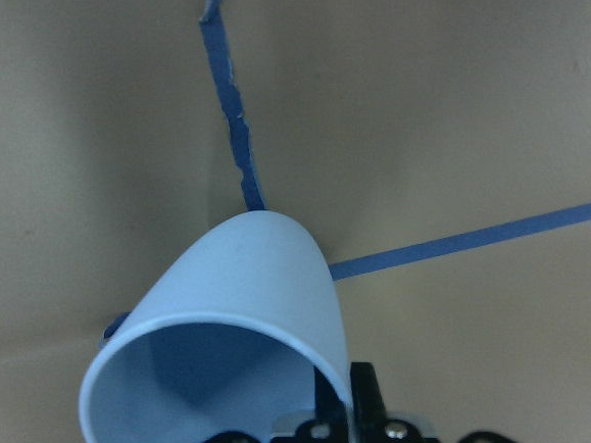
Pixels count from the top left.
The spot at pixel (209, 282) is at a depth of 14.0 cm.
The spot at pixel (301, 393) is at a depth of 18.5 cm.
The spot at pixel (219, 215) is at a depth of 22.8 cm.
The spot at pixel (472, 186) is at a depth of 23.3 cm.
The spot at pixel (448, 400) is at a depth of 28.3 cm.
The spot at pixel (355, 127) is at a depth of 21.7 cm.
